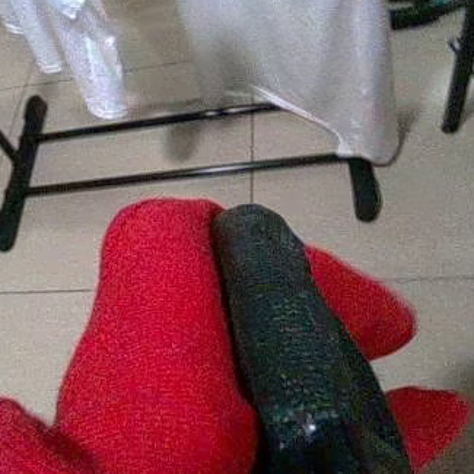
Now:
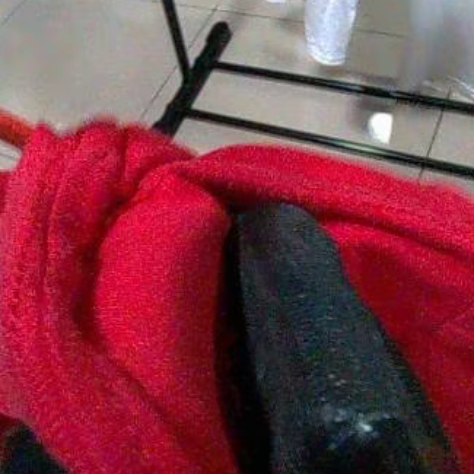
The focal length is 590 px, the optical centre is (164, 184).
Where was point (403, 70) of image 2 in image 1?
[203, 90]
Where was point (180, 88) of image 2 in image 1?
[12, 171]
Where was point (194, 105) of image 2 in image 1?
[32, 183]
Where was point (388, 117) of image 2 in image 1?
[206, 136]
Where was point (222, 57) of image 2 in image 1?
[44, 129]
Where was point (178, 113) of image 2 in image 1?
[18, 195]
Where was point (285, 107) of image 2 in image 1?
[115, 156]
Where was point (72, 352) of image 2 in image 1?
on the gripper
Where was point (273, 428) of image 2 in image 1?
on the gripper
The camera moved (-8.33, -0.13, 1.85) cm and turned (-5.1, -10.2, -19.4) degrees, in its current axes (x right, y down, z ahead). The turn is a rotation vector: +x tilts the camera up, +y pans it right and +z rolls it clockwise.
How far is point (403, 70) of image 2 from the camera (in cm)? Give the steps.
Match in image 1: (203, 90)
Lens distortion: small
With the camera's turn undone = (203, 90) rotated by (5.1, 10.2, 19.4) degrees = (351, 70)
Parallax in x = 351 − 403 = -52 px
Pixels from centre = 351 − 164 = 187 px
Depth = (focal length × move right − pixels from centre × move ahead) ÷ parallax = (590 × (-8.33) − 187 × 1.85) ÷ (-52) = (-4914.7 − 345.95) ÷ (-52) = -5260.65 ÷ (-52) = 101.2 cm
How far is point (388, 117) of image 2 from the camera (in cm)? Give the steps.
Match in image 1: (206, 136)
Lens distortion: small
With the camera's turn undone = (206, 136) rotated by (5.1, 10.2, 19.4) degrees = (337, 117)
Parallax in x = 337 − 388 = -51 px
Pixels from centre = 337 − 164 = 173 px
Depth = (focal length × move right − pixels from centre × move ahead) ÷ parallax = (590 × (-8.33) − 173 × 1.85) ÷ (-51) = (-4914.7 − 320.05) ÷ (-51) = -5234.75 ÷ (-51) = 102.6 cm
